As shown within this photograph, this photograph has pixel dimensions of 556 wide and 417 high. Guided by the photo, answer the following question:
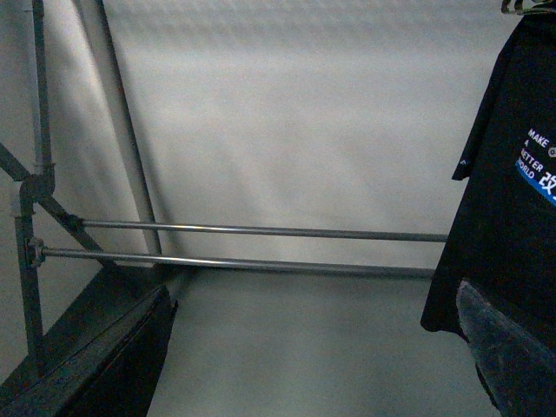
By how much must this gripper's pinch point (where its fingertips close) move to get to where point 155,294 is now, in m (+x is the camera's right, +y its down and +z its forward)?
(-0.041, -0.001, -0.008)

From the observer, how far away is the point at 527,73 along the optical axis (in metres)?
0.596

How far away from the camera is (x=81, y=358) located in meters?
0.070

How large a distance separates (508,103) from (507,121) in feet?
0.101

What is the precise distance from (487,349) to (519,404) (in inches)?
0.49

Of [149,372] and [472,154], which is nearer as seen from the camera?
[149,372]

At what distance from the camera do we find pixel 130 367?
0.077 metres

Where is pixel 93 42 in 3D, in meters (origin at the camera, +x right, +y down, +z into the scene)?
(-0.618, -0.571, 1.145)

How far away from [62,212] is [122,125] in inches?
15.88

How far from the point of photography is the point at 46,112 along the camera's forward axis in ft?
3.302

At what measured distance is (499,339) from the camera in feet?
0.265

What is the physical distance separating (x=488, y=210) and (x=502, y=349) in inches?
28.69

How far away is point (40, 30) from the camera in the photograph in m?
0.932

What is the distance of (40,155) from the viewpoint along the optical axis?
102.3 cm

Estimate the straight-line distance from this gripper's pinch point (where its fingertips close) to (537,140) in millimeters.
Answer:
668

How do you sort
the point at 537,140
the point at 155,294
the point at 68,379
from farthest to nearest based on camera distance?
the point at 537,140 → the point at 155,294 → the point at 68,379

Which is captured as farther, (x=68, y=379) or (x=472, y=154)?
(x=472, y=154)

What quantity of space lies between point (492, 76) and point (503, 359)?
72.2cm

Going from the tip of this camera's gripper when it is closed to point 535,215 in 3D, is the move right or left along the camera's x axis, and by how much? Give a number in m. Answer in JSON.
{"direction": "right", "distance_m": 0.445}

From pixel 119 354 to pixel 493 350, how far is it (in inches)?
3.43

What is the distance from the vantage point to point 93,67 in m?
1.168

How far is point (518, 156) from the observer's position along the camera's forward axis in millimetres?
631

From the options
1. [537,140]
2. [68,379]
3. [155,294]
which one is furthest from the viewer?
[537,140]

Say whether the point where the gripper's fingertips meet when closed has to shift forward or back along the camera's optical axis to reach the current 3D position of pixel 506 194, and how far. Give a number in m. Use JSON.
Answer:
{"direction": "forward", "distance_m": 0.567}

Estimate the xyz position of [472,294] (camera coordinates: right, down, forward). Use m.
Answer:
(0.052, 0.022, 0.093)

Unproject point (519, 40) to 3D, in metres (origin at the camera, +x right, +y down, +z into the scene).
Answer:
(0.423, -0.303, 0.603)
